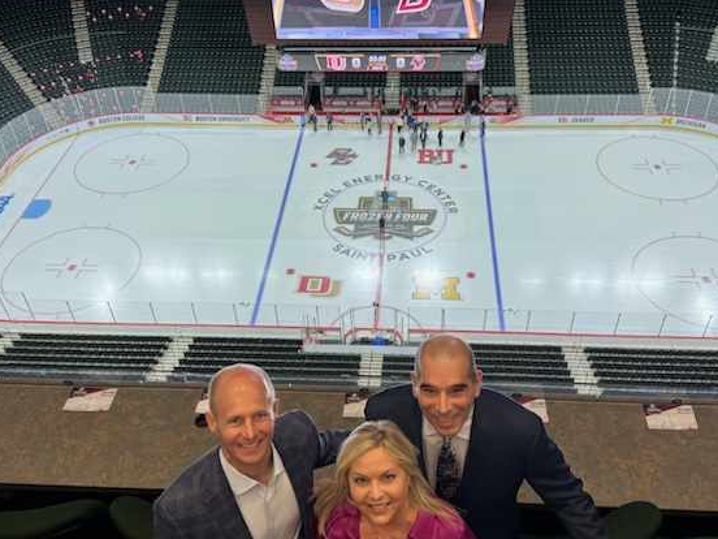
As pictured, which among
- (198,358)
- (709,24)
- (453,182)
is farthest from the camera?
(709,24)

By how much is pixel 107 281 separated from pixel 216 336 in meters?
4.45

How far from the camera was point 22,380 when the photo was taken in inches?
229

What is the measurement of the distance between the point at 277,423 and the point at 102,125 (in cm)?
2537

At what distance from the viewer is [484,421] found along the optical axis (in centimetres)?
376

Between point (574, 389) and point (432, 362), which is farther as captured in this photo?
point (574, 389)

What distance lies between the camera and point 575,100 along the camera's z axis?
82.6 ft

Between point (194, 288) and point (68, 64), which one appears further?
point (68, 64)

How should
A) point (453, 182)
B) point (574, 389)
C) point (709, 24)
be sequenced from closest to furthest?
point (574, 389)
point (453, 182)
point (709, 24)

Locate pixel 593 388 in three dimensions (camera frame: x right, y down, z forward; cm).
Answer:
(388, 197, 1098)

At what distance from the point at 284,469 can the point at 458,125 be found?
2344 centimetres

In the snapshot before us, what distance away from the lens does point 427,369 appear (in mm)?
3549

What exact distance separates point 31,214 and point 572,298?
1656 cm

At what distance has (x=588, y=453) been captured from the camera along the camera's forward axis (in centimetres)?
474

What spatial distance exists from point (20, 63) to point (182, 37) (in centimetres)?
661

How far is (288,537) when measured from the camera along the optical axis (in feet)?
12.8

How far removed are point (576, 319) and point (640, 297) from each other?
7.10 ft

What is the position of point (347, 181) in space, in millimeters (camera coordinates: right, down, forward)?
(-365, -2937, 22416)

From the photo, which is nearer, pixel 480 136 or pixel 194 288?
pixel 194 288

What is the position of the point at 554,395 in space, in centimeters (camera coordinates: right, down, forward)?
(159, 102, 539)

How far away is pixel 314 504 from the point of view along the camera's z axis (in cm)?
377

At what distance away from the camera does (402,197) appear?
2143 cm

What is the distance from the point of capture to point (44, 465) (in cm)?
485
